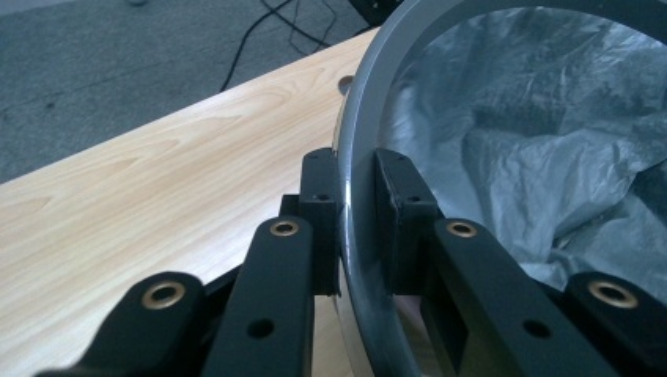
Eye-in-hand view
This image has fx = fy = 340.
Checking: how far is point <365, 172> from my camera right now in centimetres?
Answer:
It's 10.2 centimeters away.
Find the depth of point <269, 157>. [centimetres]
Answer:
About 43.6 centimeters from the camera.
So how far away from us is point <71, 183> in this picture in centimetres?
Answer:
37.3 centimeters from the camera.
